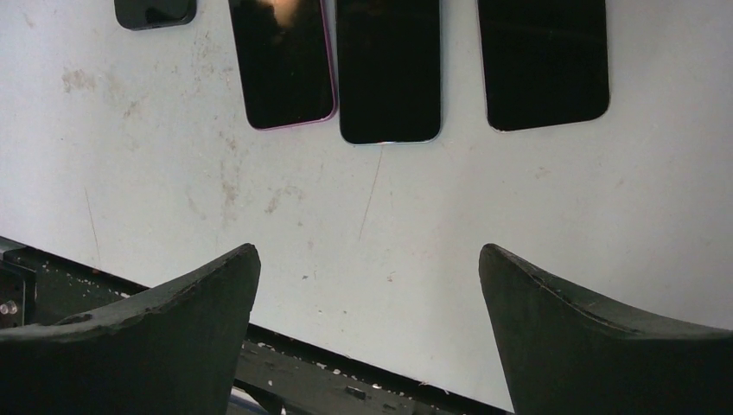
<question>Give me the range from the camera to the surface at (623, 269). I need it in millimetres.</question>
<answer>That's 233 mm.</answer>
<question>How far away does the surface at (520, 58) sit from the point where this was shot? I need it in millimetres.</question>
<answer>The surface at (520, 58) sits about 226 mm away.</answer>
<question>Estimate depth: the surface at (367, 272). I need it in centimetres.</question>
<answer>It's about 27.6 cm away.</answer>
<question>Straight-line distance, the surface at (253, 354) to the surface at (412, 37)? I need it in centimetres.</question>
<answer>Best guess: 27.1 cm.</answer>
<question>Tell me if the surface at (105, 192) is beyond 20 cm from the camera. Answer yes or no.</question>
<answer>yes</answer>
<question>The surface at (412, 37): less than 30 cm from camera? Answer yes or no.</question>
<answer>yes</answer>
